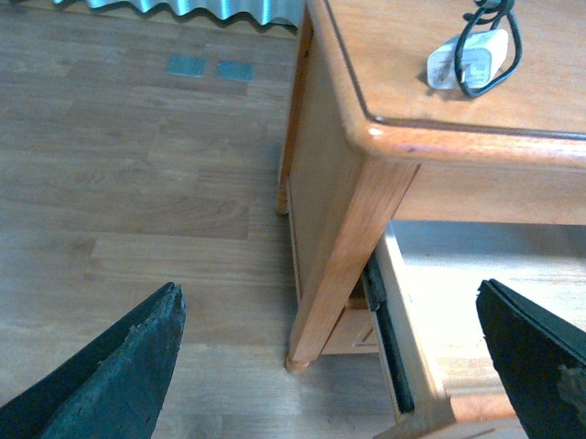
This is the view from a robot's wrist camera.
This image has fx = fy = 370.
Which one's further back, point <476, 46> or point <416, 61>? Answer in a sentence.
Point <416, 61>, it's more distant.

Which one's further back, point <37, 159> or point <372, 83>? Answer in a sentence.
Point <37, 159>, it's more distant.

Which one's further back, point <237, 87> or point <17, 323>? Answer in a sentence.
Point <237, 87>, it's more distant.

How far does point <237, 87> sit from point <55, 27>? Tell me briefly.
0.739 meters

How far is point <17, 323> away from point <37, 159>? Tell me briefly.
~0.443 meters

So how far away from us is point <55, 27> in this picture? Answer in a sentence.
I'd say 1.327 meters.

